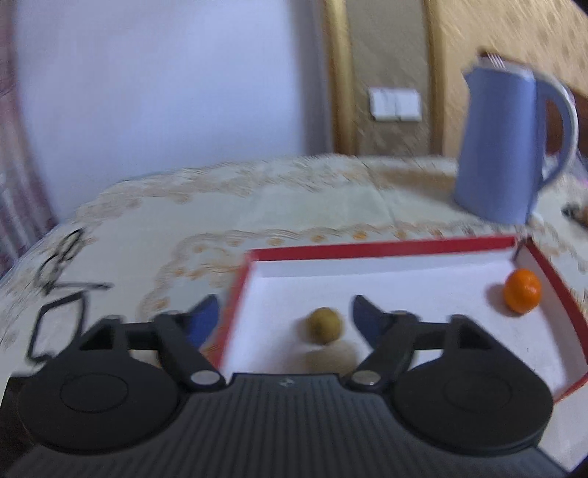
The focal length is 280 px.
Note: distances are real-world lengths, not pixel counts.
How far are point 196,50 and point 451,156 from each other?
96.3 centimetres

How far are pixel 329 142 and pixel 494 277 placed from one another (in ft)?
2.303

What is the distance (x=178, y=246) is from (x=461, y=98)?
1.019 meters

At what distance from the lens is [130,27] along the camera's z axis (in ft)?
1.997

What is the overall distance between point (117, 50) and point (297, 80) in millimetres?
639

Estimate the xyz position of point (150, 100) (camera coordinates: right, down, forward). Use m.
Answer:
(-0.454, -0.440, 0.760)

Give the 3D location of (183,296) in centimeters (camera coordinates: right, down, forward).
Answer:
(-10.8, 6.7, 26.9)

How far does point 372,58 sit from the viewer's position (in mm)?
677

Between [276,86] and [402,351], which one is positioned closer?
[402,351]

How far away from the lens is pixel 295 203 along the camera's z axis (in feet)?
1.372

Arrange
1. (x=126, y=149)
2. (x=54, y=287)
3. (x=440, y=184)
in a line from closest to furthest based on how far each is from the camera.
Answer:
(x=54, y=287), (x=440, y=184), (x=126, y=149)

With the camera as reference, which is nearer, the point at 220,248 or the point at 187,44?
the point at 220,248

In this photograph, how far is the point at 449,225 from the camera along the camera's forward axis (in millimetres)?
326

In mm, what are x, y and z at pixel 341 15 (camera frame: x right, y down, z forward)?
(157, -621, 593)

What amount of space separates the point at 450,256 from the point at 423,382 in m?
0.240

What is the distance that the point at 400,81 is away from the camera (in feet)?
2.336

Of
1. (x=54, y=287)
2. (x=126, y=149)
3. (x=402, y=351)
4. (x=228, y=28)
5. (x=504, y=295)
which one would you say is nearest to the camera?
(x=402, y=351)

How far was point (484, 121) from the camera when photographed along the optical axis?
282 millimetres

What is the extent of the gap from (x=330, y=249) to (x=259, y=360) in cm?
12.3

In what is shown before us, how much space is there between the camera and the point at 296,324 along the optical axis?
0.226m

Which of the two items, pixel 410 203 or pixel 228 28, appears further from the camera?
pixel 228 28

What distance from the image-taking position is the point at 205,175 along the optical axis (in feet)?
1.892

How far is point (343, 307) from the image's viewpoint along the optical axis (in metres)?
0.235
